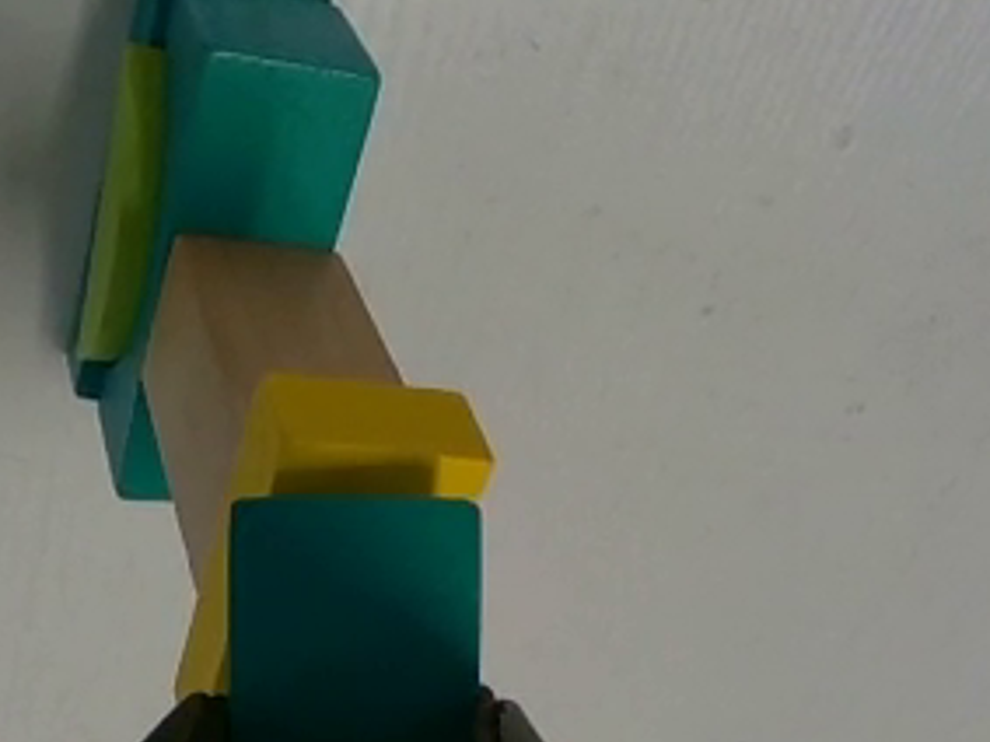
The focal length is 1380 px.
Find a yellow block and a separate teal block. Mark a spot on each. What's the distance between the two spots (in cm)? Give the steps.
Yellow block: pixel (316, 435), depth ≈ 14.9 cm
Separate teal block: pixel (355, 593), depth ≈ 14.5 cm
Gap in the image plane ≈ 1.7 cm
Depth gap = 14.9 - 14.5 = 0.4 cm
Total distance = √(gap in the image plane² + depth gap²) = √(1.7² + 0.4²) = 1.7 cm
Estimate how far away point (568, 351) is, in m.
0.271
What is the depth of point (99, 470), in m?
0.259
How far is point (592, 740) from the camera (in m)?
0.364
